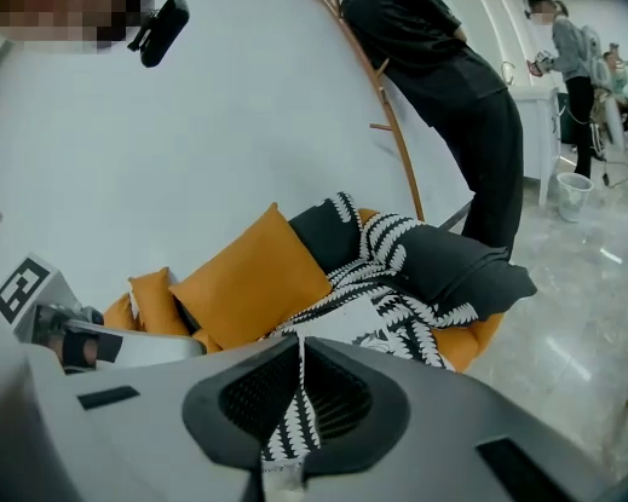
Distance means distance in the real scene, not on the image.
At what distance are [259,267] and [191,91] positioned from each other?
2.423 ft

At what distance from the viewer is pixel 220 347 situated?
0.677 meters

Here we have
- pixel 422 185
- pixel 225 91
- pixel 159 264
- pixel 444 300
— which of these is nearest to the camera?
pixel 444 300

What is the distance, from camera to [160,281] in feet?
2.142

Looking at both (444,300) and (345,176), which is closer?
(444,300)

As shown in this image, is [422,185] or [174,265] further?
[422,185]

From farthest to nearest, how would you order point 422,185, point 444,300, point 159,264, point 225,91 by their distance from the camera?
point 422,185 → point 159,264 → point 225,91 → point 444,300

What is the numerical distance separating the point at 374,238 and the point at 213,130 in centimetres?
75.2

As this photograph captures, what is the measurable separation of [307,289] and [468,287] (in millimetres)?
489

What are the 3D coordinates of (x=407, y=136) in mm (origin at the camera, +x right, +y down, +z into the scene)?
(481, -583, 797)

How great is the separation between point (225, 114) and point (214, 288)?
666 millimetres

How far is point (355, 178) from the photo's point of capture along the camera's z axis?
0.823 metres

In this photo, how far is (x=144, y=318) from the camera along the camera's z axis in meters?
0.615

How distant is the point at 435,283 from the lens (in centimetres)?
43.5

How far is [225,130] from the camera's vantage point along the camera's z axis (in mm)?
590

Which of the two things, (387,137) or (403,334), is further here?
(387,137)

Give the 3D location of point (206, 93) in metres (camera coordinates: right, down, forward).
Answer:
(-0.406, -0.606, 0.506)

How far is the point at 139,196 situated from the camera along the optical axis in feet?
1.846

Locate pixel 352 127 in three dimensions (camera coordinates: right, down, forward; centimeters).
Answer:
(17.9, -55.5, 73.1)

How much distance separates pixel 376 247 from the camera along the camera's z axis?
67.1cm

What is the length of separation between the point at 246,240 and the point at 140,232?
51.6 centimetres

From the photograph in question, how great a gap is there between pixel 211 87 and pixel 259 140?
296mm

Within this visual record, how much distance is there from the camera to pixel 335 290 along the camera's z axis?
0.685m
